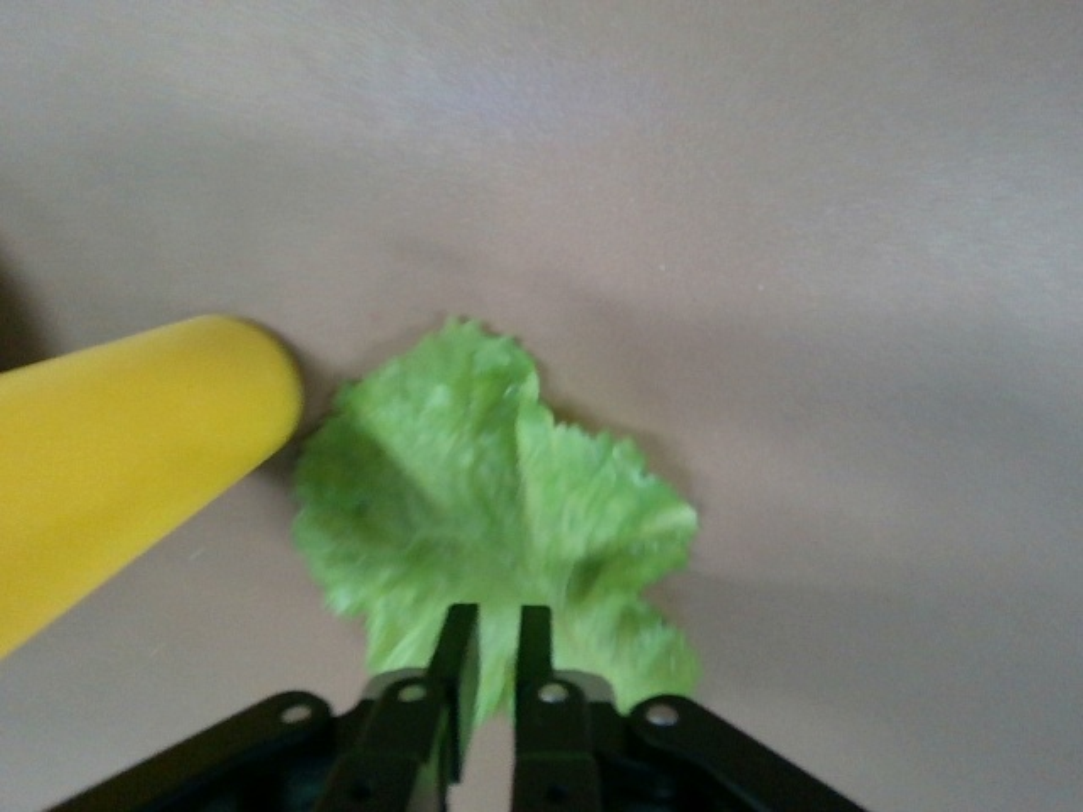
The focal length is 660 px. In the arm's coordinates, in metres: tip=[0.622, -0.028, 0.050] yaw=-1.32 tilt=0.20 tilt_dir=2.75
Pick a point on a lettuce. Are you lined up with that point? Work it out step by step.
Lettuce: pixel (445, 491)
Spot straight below the gripper: (526, 561)
Offset right in the image ~ -0.024 m
Offset up in the image ~ 0.023 m
Image right, in the arm's axes = (cos(yaw), sin(yaw)) = (cos(-1.32), sin(-1.32)) = (0.248, -0.969)
Image up, in the arm's axes = (-sin(yaw), cos(yaw)) = (0.969, 0.248)
Move = offset right * image right + offset up * image up = -0.024 * (0.248, -0.969) + 0.023 * (0.969, 0.248) = (0.016, 0.029) m
New position = tip + move = (0.622, -0.028) + (0.016, 0.029) = (0.638, 0.001) m
Distance to move = sqrt(0.016**2 + 0.029**2) = 0.033 m
Lined up (within 0.02 m)? 0.033 >= 0.02, so no
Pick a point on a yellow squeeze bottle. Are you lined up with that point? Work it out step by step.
Yellow squeeze bottle: pixel (126, 432)
Spot straight below the gripper: (526, 561)
Offset right in the image ~ -0.072 m
Offset up in the image ~ 0.063 m
Image right, in the arm's axes = (cos(yaw), sin(yaw)) = (cos(-1.32), sin(-1.32)) = (0.248, -0.969)
Image up, in the arm's axes = (-sin(yaw), cos(yaw)) = (0.969, 0.248)
Move = offset right * image right + offset up * image up = -0.072 * (0.248, -0.969) + 0.063 * (0.969, 0.248) = (0.043, 0.085) m
New position = tip + move = (0.622, -0.028) + (0.043, 0.085) = (0.665, 0.057) m
Distance to move = sqrt(0.043**2 + 0.085**2) = 0.095 m
Lined up (within 0.02 m)? 0.095 >= 0.02, so no
